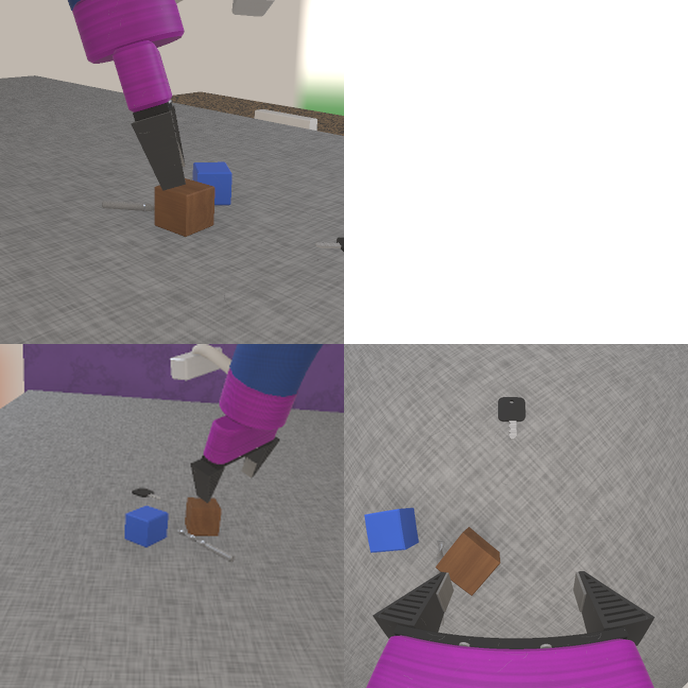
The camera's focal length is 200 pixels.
distance camera the block seen at 391,529
Give it in m. Number only.
Answer:
0.134
what is distance of the spot at pixel 475,347 to the camera
Give it in m. Number only.
Answer:
0.158
So how far away from us is the key seen at 512,413 in this picture (m)? Number only.
Answer:
0.165
Not the pixel distance, the real one: how far is the block seen at 391,529 from the key seen at 512,413 (m)? Number only.
Answer:
0.143
which of the spot at pixel 475,485 and the spot at pixel 442,561 does the camera see from farther away
Answer:
spot at pixel 475,485
whether the spot at pixel 560,462 is farther from the viewer than the cube seen at 469,561
True or false?
Answer:
true
Check: the spot at pixel 393,354 nearer than 0.3 m to camera? True or false?
Answer:
true
